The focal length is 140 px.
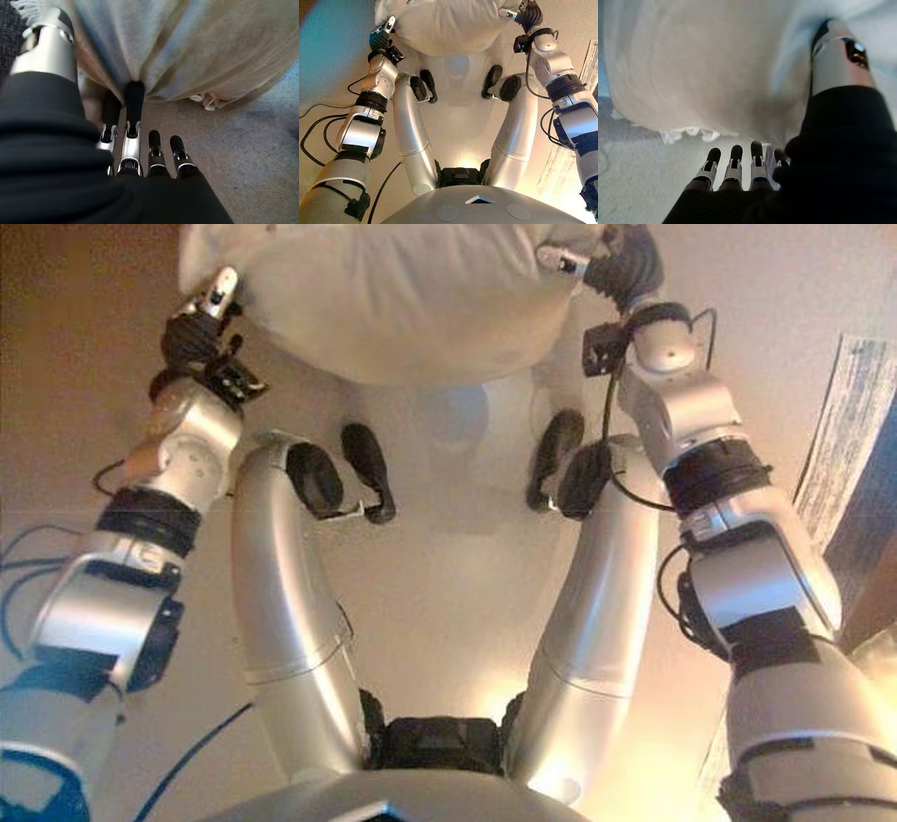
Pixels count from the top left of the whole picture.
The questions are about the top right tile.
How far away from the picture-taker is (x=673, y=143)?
28.6cm
